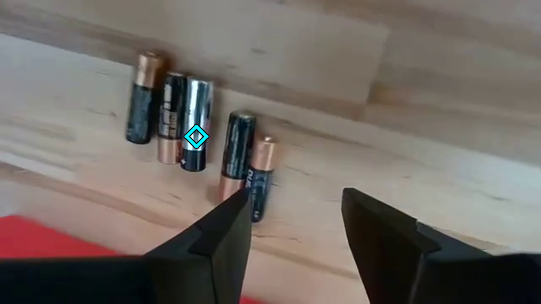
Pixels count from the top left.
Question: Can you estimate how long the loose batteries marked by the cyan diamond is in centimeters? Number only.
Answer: 4.9

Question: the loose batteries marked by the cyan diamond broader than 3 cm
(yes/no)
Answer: No

